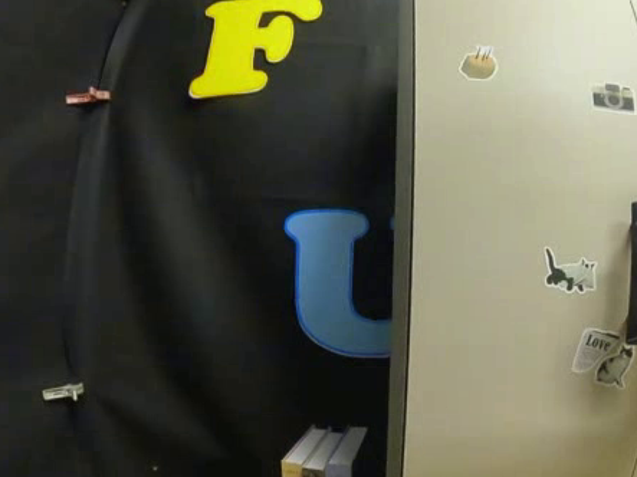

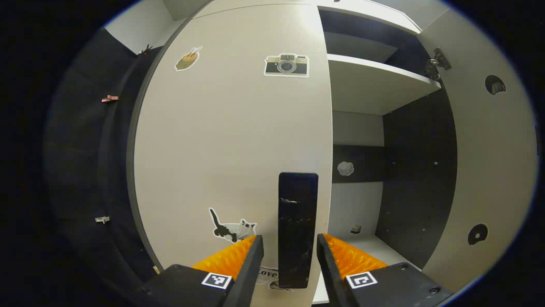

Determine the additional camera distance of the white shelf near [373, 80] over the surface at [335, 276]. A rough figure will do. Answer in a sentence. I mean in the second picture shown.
The distance from the camera to the white shelf near [373, 80] minus the distance to the surface at [335, 276] comes out to 170 millimeters.
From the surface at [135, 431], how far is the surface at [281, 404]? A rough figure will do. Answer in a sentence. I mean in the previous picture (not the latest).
distance from the surface at [135, 431] to the surface at [281, 404] is roughly 372 millimeters
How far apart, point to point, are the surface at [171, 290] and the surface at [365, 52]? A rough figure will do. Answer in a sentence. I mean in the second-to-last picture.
Going straight from the surface at [171, 290] to the surface at [365, 52] covers 706 millimeters.
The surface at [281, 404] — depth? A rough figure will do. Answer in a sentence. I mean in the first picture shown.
The camera sees the surface at [281, 404] at a depth of 901 millimeters.
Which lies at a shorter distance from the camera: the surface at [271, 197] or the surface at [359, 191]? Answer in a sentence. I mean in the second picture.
The nearer to the camera, of the surface at [271, 197] and the surface at [359, 191], is the surface at [271, 197].
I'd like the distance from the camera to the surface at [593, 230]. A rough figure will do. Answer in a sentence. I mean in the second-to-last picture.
The distance between the lens and the surface at [593, 230] is 387 millimeters.
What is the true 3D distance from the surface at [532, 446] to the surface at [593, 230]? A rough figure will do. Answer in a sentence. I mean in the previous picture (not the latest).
The distance separating the surface at [532, 446] and the surface at [593, 230] is roughly 257 millimeters.
